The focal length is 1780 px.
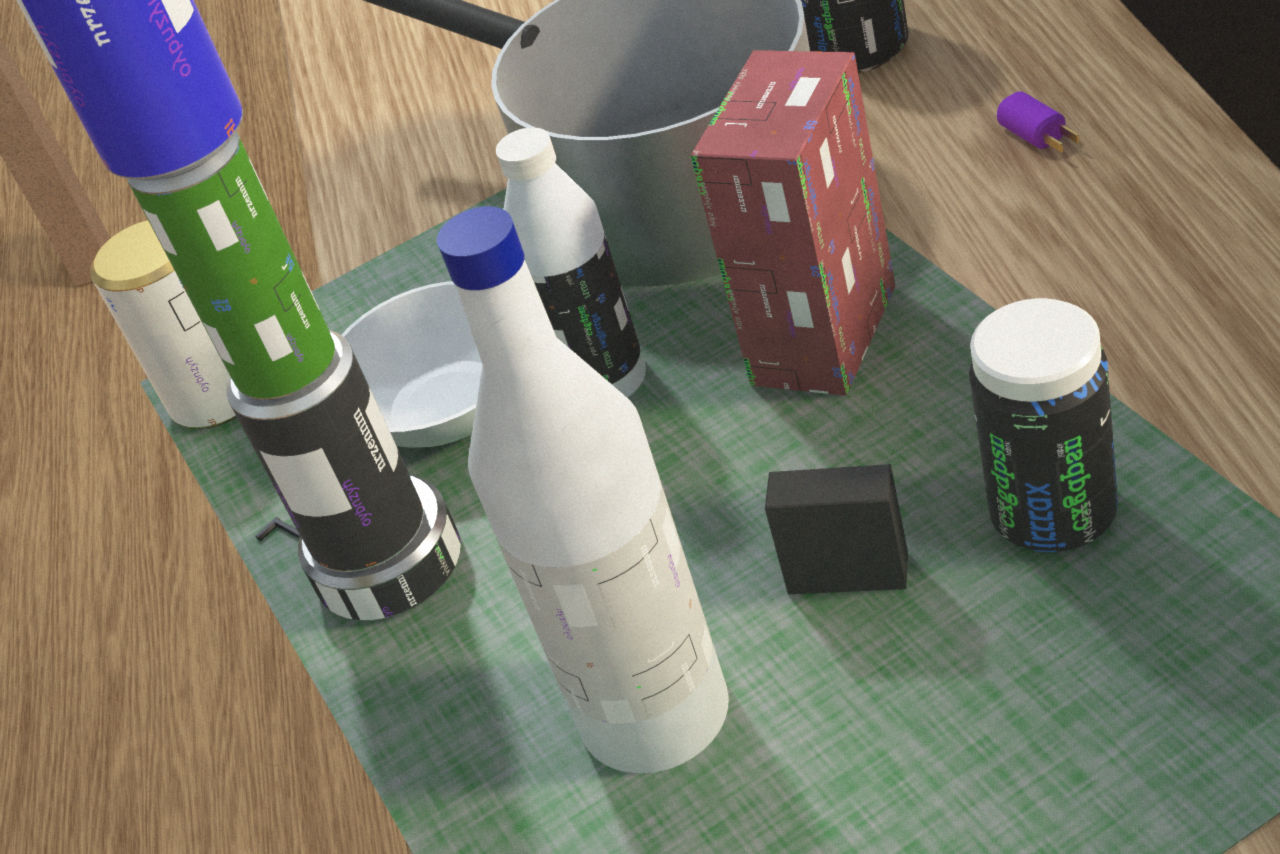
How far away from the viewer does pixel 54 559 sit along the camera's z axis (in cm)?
224.7

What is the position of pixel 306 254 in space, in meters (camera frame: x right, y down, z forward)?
(-0.489, -0.253, 2.609)

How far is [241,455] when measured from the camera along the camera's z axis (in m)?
1.094

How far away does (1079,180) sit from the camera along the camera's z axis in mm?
1098

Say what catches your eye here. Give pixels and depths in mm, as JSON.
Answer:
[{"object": "plug", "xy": [1034, 121], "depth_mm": 1118}, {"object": "bottle", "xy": [581, 519], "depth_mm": 732}]

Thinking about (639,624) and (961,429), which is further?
(961,429)

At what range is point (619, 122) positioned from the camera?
124.6 cm

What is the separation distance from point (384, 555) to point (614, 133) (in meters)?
0.430

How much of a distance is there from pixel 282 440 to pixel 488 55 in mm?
586

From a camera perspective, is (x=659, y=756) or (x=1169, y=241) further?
(x=1169, y=241)

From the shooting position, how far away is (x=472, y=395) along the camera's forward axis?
1077mm

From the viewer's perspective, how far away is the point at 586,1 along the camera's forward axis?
118.5cm

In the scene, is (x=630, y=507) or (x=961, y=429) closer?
(x=630, y=507)

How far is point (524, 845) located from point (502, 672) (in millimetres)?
108

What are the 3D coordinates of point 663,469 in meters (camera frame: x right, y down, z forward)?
(0.013, 0.024, 0.997)

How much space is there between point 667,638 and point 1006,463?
18.8cm

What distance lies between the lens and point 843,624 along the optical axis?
88.7cm

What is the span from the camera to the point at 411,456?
105.6 cm
